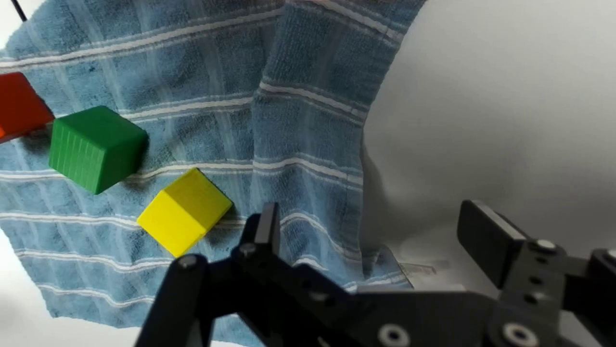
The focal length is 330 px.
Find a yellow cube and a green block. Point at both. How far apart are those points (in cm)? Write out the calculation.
Yellow cube: pixel (189, 206), depth: about 27.1 cm
Green block: pixel (99, 141), depth: about 26.5 cm
Difference across the image: about 8.8 cm
Depth difference = 27.1 - 26.5 = 0.6 cm
Distance = sqrt(difference across the image^2 + depth difference^2) = sqrt(8.8^2 + 0.6^2) = 8.8 cm
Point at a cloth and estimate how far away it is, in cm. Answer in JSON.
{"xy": [244, 78], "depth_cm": 25.7}
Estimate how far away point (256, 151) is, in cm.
23.9
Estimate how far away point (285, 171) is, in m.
0.236
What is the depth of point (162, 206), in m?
0.268
